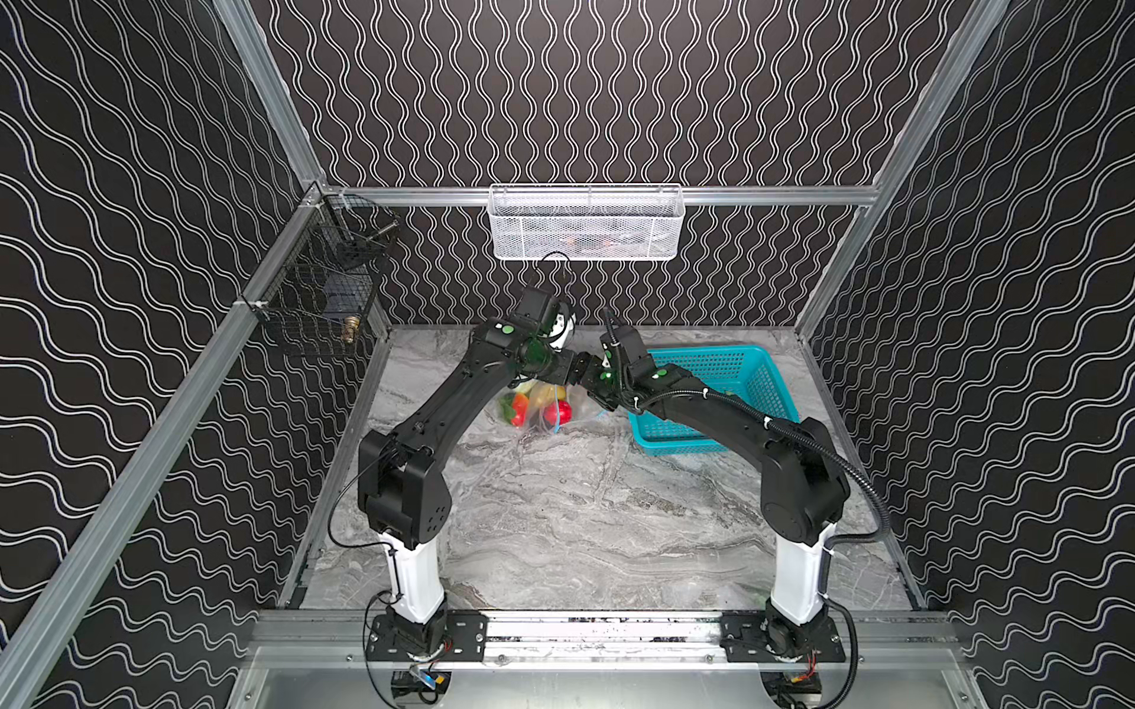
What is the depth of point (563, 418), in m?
0.961
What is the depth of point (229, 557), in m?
0.709
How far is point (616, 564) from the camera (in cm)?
84.3
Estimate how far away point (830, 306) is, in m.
1.157
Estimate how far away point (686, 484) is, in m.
0.943
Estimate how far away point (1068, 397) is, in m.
0.577
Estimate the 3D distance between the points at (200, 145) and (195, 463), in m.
0.466
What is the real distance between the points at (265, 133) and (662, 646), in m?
1.156
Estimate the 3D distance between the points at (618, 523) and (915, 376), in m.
0.640
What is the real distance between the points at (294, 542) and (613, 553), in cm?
64.0
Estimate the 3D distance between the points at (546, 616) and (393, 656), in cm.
26.2
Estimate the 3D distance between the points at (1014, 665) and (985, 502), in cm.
23.4
